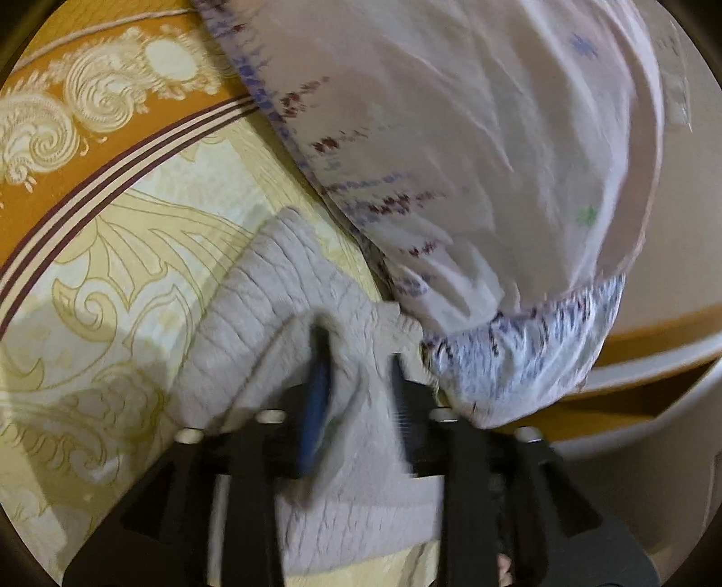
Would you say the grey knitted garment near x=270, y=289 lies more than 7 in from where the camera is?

no

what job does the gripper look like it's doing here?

It looks like it's handling or folding a knitted garment on a bed.

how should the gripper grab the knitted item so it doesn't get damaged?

pinch gently, avoid snagging the knit

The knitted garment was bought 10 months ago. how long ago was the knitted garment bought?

It was bought 10 months ago.

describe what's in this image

A black two-jaw gripper is over a light grey knitted garment lying on a yellow patterned sheet, next to a pale pillow-like item with purple and red floral print.

